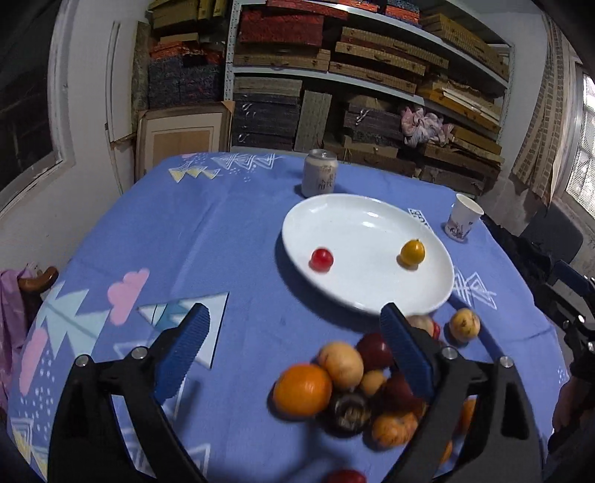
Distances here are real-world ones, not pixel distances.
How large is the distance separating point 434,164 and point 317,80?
0.898m

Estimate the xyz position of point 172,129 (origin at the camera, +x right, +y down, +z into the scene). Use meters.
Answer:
(-0.724, -0.689, 1.097)

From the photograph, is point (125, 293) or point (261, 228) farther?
point (261, 228)

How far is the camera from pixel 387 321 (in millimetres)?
98

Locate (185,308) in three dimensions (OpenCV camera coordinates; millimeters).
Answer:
(-119, 70, 224)

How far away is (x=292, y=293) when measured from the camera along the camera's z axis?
0.259 meters

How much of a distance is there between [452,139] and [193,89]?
1638 millimetres

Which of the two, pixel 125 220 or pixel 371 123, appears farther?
pixel 371 123

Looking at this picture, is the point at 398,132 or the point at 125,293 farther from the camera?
the point at 398,132

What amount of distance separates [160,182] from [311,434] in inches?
20.31

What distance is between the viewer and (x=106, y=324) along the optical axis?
0.182 metres

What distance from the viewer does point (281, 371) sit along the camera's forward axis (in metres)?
0.186

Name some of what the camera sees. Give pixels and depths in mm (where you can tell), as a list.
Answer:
- white plate (372,293): 262 mm
- dark chair (550,237)
- paper cup (463,218): 360 mm
- drink can (320,172): 398 mm
- small yellow fruit (413,252): 288 mm
- small red fruit (322,260): 270 mm

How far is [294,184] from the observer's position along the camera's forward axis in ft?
1.565

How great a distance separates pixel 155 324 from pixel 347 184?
1.510 ft

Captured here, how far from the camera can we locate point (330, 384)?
0.504 feet

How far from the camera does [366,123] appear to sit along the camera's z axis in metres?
1.164

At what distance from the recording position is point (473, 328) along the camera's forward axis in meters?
0.196
